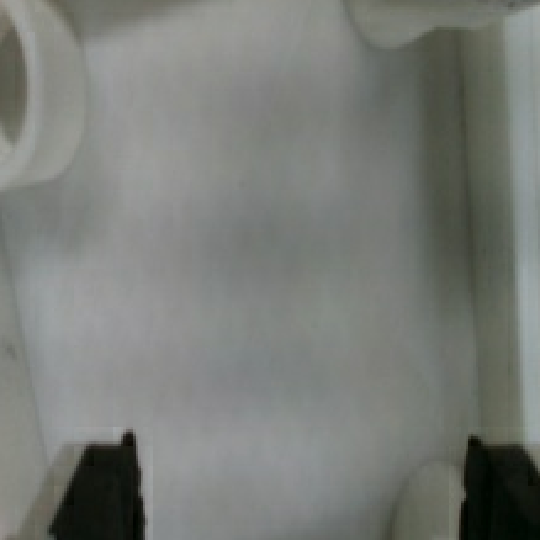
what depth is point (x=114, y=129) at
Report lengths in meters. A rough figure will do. 0.13
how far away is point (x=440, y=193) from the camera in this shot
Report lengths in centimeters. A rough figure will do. 13
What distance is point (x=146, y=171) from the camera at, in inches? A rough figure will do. 5
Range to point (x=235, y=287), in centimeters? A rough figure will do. 14
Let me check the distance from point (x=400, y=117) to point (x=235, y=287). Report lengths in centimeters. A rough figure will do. 6
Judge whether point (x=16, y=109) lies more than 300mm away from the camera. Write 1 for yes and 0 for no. 0
